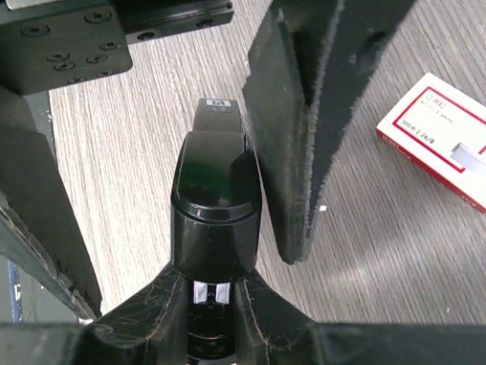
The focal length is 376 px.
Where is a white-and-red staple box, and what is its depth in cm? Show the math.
Pixel: (452, 147)
Opposite edges: (433, 175), (484, 106)
Size in the image = √((484 − 433)² + (175 − 106)²) = 86 px
True size ≈ 4.1 cm
Distance from the camera = focal length × true size / size in the image = 376 × 4.1 / 86 = 17.9 cm
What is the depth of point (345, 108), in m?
0.090
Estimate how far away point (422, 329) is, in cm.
3.4
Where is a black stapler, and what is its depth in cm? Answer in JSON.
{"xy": [215, 181], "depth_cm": 11.1}
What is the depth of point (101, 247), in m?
0.278
